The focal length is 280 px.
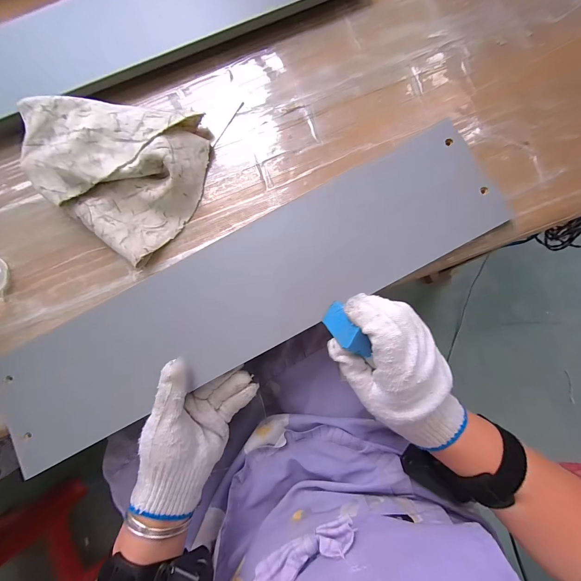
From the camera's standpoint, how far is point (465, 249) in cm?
29.6

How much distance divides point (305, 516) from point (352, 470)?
0.071m

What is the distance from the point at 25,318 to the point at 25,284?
0.040 meters

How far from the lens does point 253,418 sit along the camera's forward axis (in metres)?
0.418

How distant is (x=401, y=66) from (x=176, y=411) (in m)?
0.449

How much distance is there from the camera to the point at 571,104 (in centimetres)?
30.5

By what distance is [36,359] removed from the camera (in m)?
0.294

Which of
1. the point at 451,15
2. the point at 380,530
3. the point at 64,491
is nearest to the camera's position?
the point at 380,530

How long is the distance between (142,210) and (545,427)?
1.474 meters

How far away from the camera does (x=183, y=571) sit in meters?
0.223

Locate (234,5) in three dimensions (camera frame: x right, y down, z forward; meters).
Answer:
(-0.120, -0.614, 0.598)

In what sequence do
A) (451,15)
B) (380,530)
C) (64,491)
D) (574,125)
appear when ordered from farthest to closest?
(64,491) → (451,15) → (574,125) → (380,530)

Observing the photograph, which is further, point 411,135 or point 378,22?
point 378,22

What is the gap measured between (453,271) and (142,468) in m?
1.102

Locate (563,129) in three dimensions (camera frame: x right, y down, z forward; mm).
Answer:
(295, -174, 299)

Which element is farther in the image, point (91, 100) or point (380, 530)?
point (91, 100)

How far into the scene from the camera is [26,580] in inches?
41.89

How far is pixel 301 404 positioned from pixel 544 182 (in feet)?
1.224

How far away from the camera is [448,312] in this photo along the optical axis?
3.457 feet

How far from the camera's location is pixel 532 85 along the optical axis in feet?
1.034

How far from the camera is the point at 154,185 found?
1.025 feet

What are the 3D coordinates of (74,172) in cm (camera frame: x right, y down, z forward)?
(-23.1, -12.6, 29.7)

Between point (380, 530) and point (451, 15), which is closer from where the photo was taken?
point (380, 530)
